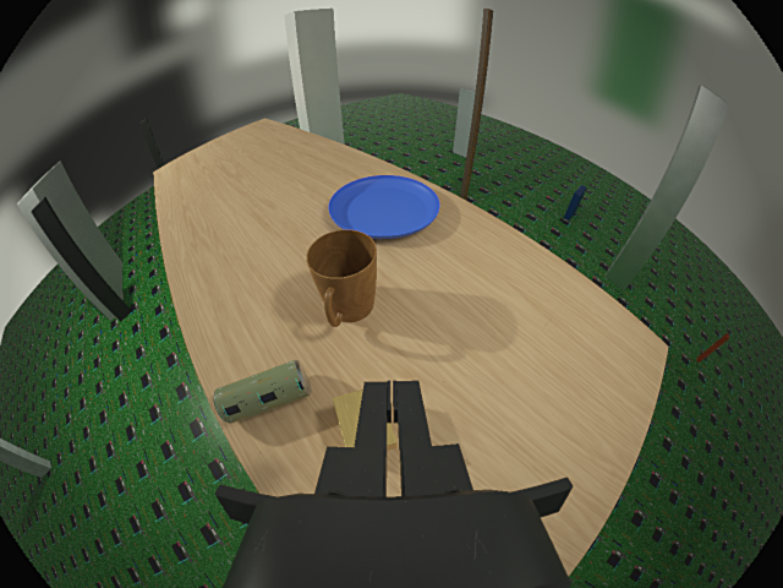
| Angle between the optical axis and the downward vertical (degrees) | 38° |
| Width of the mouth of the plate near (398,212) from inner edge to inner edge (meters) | 0.249 metres |
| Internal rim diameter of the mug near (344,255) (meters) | 0.093 metres |
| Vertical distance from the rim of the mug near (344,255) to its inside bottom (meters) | 0.113 metres |
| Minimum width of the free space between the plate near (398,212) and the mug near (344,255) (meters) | 0.100 metres |
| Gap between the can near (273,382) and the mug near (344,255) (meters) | 0.067 metres |
